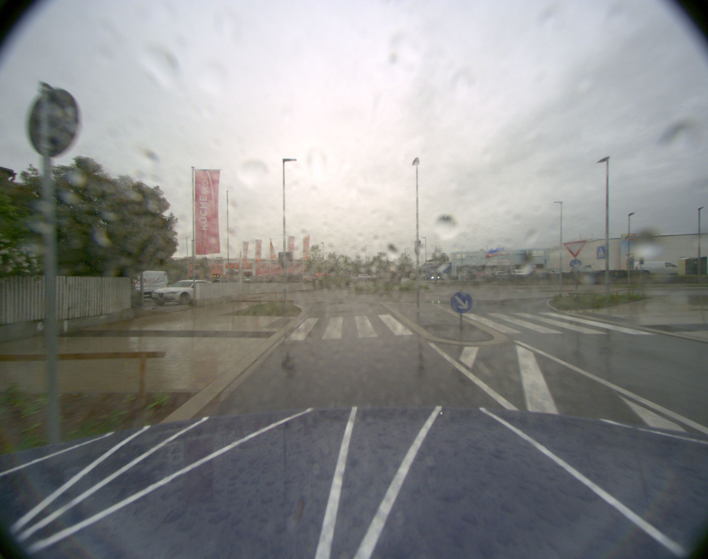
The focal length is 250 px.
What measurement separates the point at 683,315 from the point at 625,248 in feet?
157

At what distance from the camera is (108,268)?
8.90 m

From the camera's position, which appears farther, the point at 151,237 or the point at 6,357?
the point at 151,237

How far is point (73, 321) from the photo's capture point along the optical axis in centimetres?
756

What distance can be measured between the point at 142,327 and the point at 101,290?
1.74 meters

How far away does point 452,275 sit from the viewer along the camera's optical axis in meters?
55.9

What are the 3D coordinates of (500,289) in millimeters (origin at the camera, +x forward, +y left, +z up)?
(25408, -14817, -720)

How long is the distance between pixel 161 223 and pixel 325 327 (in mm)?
6861

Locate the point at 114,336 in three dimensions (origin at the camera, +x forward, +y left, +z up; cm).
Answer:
(721, 697, -157)

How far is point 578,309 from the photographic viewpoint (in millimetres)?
10508

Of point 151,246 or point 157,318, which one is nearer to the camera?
point 151,246

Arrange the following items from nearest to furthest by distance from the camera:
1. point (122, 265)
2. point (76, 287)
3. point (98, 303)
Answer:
1. point (76, 287)
2. point (98, 303)
3. point (122, 265)

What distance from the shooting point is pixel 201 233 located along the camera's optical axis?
14638 millimetres

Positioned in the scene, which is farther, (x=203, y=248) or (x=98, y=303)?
(x=203, y=248)

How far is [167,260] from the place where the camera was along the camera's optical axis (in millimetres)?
9785

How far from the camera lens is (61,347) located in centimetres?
608

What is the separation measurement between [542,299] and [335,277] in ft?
107

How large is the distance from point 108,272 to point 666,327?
693 inches

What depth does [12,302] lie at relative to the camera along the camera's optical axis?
6.16m

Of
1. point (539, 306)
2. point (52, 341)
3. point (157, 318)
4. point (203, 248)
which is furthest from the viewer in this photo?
point (203, 248)

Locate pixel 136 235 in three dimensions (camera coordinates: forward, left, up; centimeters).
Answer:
(802, 705, 149)

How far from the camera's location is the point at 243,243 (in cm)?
5081

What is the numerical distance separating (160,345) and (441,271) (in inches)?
2442
